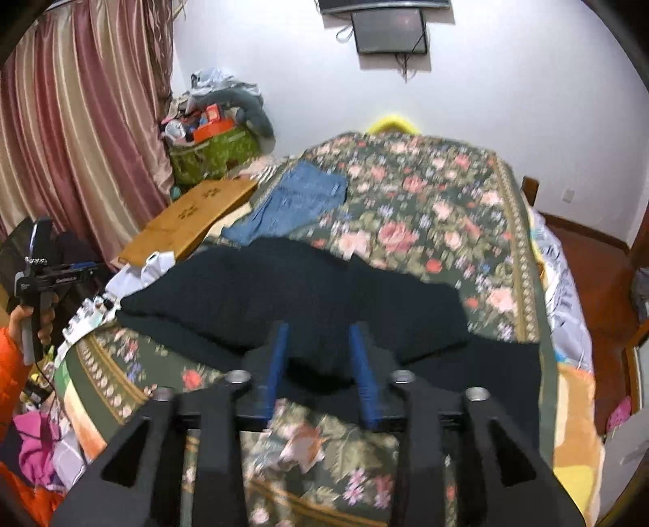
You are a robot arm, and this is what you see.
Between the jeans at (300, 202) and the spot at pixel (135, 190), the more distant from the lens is the spot at pixel (135, 190).
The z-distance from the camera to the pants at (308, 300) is 254 mm.
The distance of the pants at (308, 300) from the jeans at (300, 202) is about 429 mm.
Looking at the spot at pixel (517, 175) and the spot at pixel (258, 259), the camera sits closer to the spot at pixel (258, 259).
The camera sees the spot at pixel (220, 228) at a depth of 610 mm.
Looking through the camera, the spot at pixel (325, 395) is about 178 mm away.
